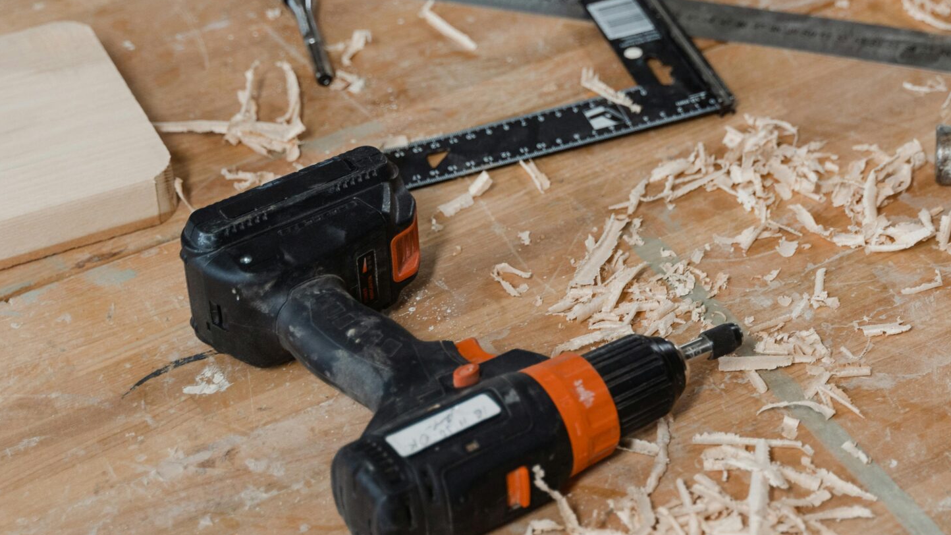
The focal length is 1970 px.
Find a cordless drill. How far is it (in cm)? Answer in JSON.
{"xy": [411, 385], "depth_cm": 101.4}
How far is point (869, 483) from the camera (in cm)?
103.4
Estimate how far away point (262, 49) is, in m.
1.307
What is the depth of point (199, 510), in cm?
102.0
